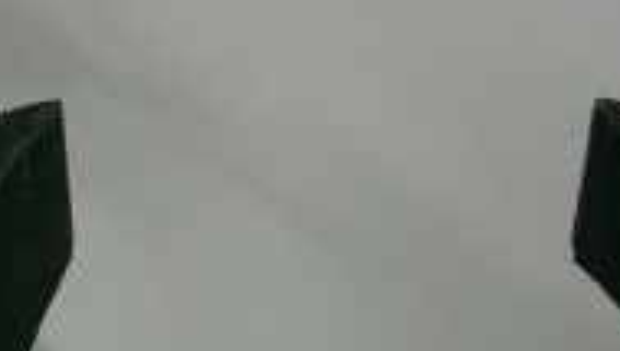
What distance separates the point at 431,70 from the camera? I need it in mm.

Depth: 299 mm.

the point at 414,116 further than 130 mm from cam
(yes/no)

Yes.

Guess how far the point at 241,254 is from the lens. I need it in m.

0.256 m, roughly.

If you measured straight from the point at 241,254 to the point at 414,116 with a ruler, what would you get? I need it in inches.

Straight line: 3.5 in.

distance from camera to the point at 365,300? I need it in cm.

Somewhere near 24.6 cm.

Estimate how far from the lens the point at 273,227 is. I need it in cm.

26.1 cm or so.

